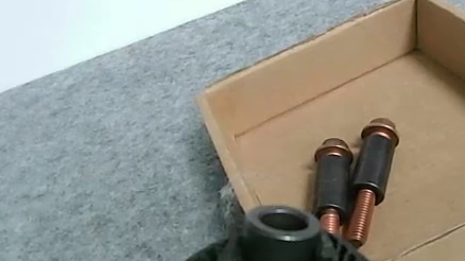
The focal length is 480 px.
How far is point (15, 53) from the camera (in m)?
0.42
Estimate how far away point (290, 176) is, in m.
0.27
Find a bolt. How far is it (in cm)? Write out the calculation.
Pixel: (379, 134)
Edges: (352, 179), (385, 185)
Span in pixels = √((385 − 352)² + (185 − 179)²) = 34 px
Actual span ≈ 1.7 cm
Distance = focal length × actual span / span in pixels = 480 × 1.7 / 34 = 24.0 cm
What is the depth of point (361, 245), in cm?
22.1
